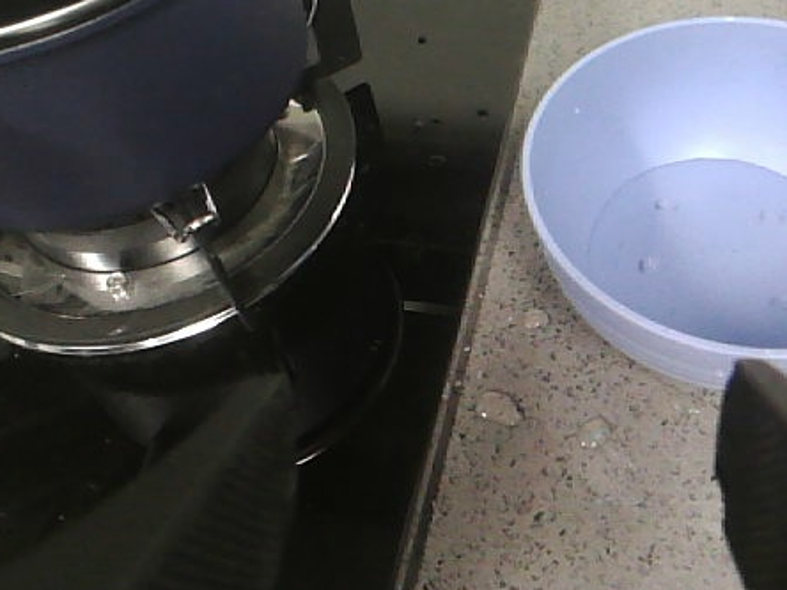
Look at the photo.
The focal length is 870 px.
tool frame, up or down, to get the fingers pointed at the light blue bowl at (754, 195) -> Down.
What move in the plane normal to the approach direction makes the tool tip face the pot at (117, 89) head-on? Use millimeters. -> Left by 115mm and up by 9mm.
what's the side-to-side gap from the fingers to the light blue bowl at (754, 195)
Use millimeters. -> Right by 104mm.
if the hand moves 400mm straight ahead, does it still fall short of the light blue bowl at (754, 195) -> No.
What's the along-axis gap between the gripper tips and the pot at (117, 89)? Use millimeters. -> About 156mm.
